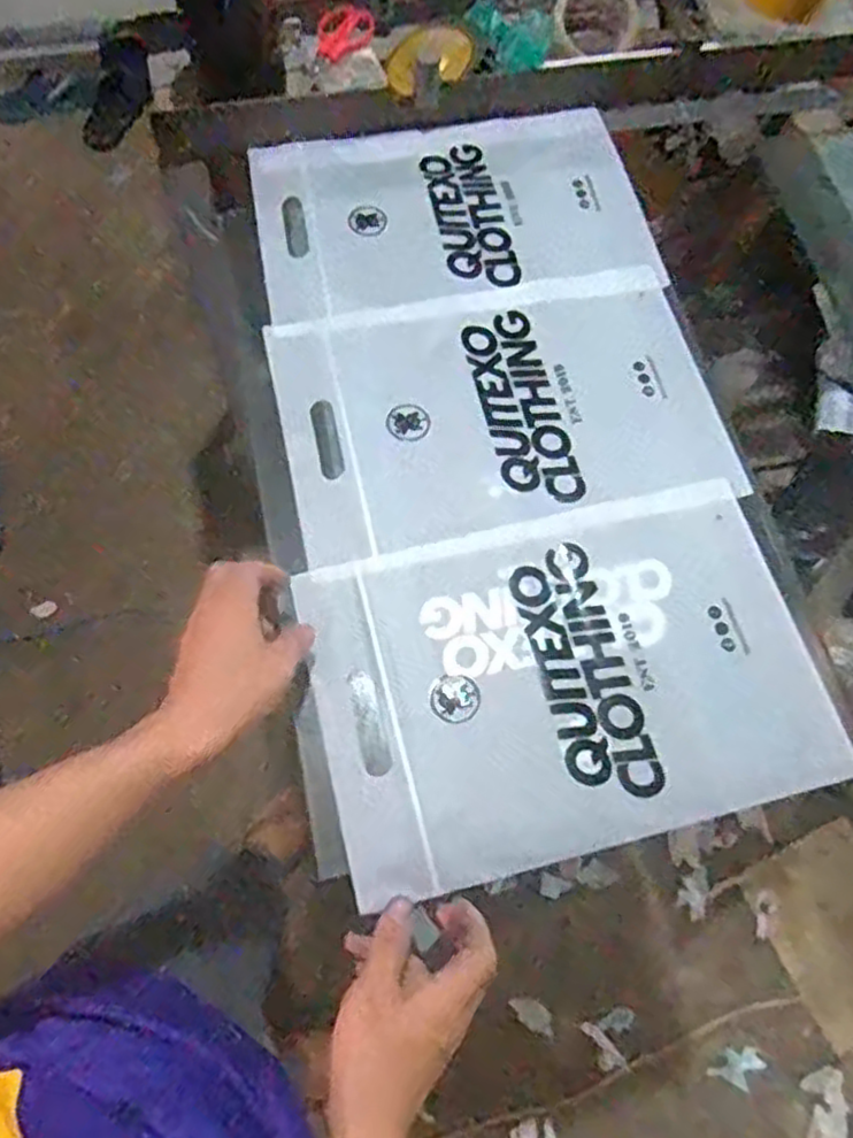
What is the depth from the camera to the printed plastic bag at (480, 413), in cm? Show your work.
Edges: (286, 457), (707, 386)
Physical size across the line of sight ~ 37.2 cm
Size in the image = sqrt((707 - 286)**2 + (457 - 386)**2) = 427 px
Focal length ~ 790 px
Depth = focal length * physical size / size in the image = 790 * 37.2 / 427 = 68.8 cm
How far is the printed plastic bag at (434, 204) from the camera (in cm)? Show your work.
Edges: (257, 236), (636, 196)
Physical size across the line of sight ~ 37.4 cm
Size in the image = sqrt((636 - 257)**2 + (236 - 196)**2) = 381 px
Depth = focal length * physical size / size in the image = 790 * 37.4 / 381 = 77.5 cm
